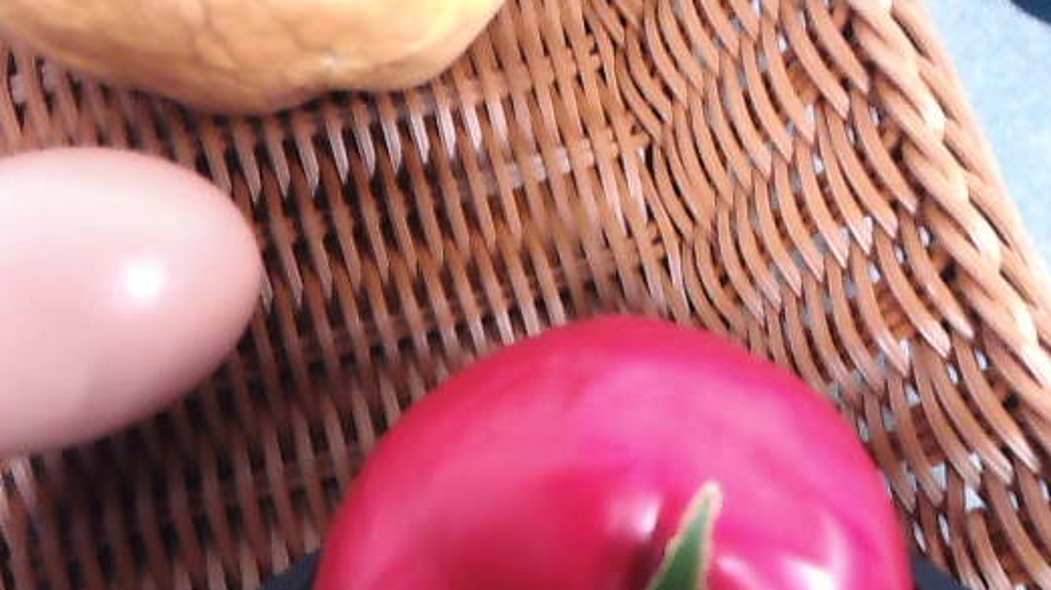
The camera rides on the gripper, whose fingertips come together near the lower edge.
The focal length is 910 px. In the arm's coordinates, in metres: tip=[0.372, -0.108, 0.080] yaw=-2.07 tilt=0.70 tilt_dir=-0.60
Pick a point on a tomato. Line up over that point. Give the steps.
Tomato: at (615, 548)
Where the gripper would land: (616, 567)
Gap right in the picture ≈ -0.004 m
Gap up in the picture ≈ -0.002 m
Picture right, in the arm's axes = (cos(yaw), sin(yaw)) = (cos(-2.07), sin(-2.07)) = (-0.479, -0.878)
Picture up, in the arm's axes = (-sin(yaw), cos(yaw)) = (0.878, -0.479)
Move = gap right × picture right + gap up × picture up = -0.004 × (-0.479, -0.878) + (-0.002) × (0.878, -0.479) = (0.000, 0.004) m
Target = tip + move = (0.372, -0.108) + (0.000, 0.004) = (0.372, -0.104) m
Length of the move = √(0.000² + 0.004²) = 0.004 m
Lined up before moving (within 0.02 m)? 0.004 < 0.02, so yes
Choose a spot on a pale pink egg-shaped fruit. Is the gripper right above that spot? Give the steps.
Pale pink egg-shaped fruit: at (79, 297)
Where the gripper would land: (616, 567)
Gap right in the picture ≈ -0.077 m
Gap up in the picture ≈ 0.038 m
Picture right, in the arm's axes = (cos(yaw), sin(yaw)) = (cos(-2.07), sin(-2.07)) = (-0.479, -0.878)
Picture up, in the arm's axes = (-sin(yaw), cos(yaw)) = (0.878, -0.479)
Move = gap right × picture right + gap up × picture up = -0.077 × (-0.479, -0.878) + 0.038 × (0.878, -0.479) = (0.070, 0.049) m
Target = tip + move = (0.372, -0.108) + (0.070, 0.049) = (0.442, -0.059) m
Length of the move = √(0.070² + 0.049²) = 0.085 m
Lined up (within 0.02 m)? 0.085 ≥ 0.02, so no
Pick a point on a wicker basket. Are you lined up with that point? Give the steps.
Wicker basket: at (838, 164)
Where the gripper would land: (616, 567)
Gap right in the picture ≈ 0.037 m
Gap up in the picture ≈ 0.064 m
Picture right, in the arm's axes = (cos(yaw), sin(yaw)) = (cos(-2.07), sin(-2.07)) = (-0.479, -0.878)
Picture up, in the arm's axes = (-sin(yaw), cos(yaw)) = (0.878, -0.479)
Move = gap right × picture right + gap up × picture up = 0.037 × (-0.479, -0.878) + 0.064 × (0.878, -0.479) = (0.038, -0.063) m
Target = tip + move = (0.372, -0.108) + (0.038, -0.063) = (0.410, -0.171) m
Length of the move = √(0.038² + (-0.063)²) = 0.074 m
Lined up (within 0.02 m)? 0.074 ≥ 0.02, so no
